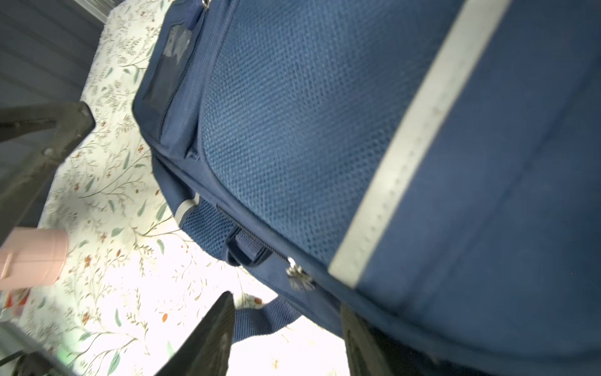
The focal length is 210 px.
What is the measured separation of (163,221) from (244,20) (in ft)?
0.866

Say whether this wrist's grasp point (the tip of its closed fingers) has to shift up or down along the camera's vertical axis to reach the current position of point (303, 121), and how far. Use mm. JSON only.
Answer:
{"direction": "up", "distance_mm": 72}

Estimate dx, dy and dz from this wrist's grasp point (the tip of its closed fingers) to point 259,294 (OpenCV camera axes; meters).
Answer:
(-0.031, 0.044, 0.100)

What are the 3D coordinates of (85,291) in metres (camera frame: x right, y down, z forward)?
(-0.308, 0.149, 0.314)

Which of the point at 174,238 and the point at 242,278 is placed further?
the point at 174,238

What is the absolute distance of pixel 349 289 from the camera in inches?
2.74

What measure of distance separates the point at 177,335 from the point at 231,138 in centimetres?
23.4

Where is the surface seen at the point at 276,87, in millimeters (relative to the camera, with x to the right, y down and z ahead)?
(-6, -35, 81)

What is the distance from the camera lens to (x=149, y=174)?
1.053 ft

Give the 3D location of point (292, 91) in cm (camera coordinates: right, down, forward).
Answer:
(0.0, -3.2, 7.8)

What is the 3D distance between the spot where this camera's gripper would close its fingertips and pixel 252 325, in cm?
10.4

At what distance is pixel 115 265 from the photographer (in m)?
0.299

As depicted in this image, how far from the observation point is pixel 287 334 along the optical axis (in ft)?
0.580

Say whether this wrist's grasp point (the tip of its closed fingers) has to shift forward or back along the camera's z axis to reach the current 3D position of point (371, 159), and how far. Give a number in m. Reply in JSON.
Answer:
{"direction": "back", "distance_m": 0.033}

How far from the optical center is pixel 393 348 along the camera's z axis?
6.6 cm

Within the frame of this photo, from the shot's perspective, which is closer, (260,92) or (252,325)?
(260,92)

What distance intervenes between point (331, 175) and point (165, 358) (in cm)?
27.7

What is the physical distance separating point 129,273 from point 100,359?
0.099 m

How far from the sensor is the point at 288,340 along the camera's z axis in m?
0.175

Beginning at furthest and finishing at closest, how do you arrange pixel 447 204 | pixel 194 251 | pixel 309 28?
pixel 194 251
pixel 309 28
pixel 447 204

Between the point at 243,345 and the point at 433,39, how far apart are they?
0.767ft

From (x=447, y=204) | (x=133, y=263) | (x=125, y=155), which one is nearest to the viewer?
(x=447, y=204)

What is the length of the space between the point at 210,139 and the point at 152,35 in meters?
0.521

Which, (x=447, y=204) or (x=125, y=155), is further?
(x=125, y=155)

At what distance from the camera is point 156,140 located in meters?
0.156

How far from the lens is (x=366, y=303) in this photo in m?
0.068

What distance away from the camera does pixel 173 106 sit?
0.150m
